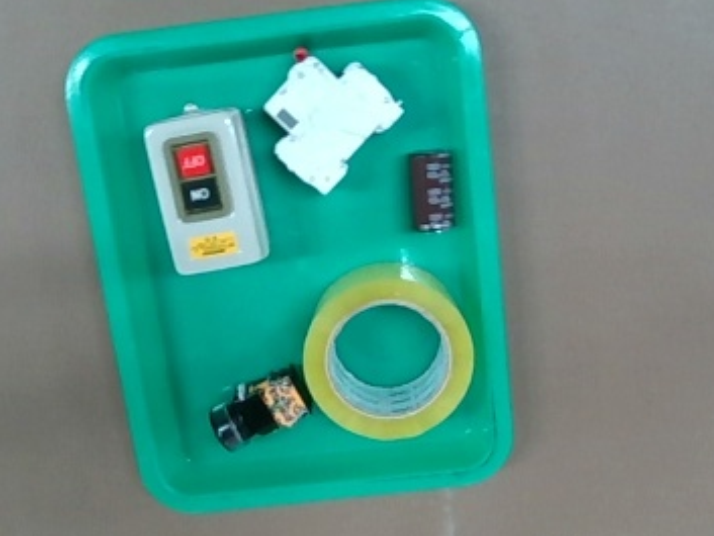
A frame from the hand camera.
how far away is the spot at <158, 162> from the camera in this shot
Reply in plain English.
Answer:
The distance between the camera and the spot at <158, 162> comes out to 47.9 centimeters.
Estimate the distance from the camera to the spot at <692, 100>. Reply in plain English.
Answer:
The spot at <692, 100> has a depth from the camera of 51.8 centimeters.
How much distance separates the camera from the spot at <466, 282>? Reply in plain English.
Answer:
The spot at <466, 282> appears at a camera distance of 54.3 centimeters.
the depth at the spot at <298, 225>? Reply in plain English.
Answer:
Relative to the camera, the spot at <298, 225> sits at a depth of 54.0 centimeters.
